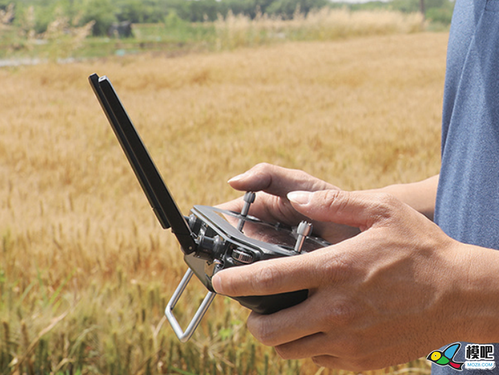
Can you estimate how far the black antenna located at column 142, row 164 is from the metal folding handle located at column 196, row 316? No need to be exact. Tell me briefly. About 0.12 m, straight-line.
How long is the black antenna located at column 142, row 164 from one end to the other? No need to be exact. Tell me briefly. Around 0.13 m, longest side.
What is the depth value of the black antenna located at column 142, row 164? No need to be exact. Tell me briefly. It's roughly 0.49 m from the lens.
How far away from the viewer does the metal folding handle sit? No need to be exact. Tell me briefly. 0.53 m, roughly.
